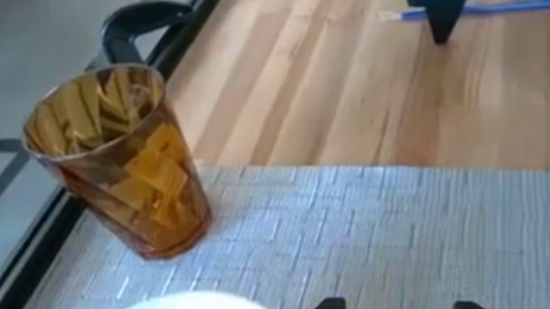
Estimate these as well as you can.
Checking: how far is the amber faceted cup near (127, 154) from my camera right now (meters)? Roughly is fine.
0.32m from the camera.
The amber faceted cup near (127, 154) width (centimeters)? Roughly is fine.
Just about 8cm.
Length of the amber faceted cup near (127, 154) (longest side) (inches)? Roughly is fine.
I'd guess 5in.
